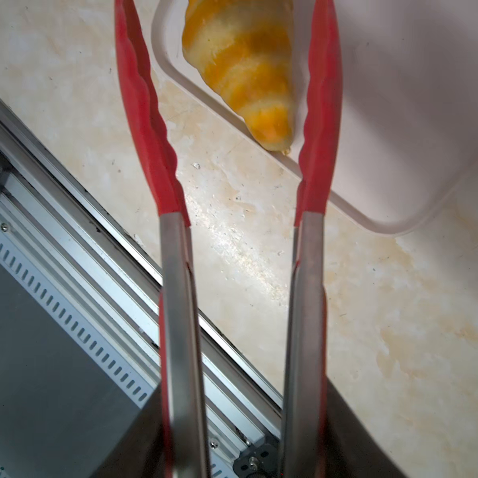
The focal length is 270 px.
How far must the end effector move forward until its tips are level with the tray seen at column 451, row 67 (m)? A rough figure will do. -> Approximately 0.16 m.
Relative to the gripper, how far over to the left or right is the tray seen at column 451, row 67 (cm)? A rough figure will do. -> Maybe 15 cm to the right.
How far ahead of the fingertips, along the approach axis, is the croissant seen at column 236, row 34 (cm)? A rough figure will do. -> Something like 15 cm.
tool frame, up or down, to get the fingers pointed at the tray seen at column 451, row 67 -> Shift up.
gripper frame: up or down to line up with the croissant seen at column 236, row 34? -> The gripper should go up.
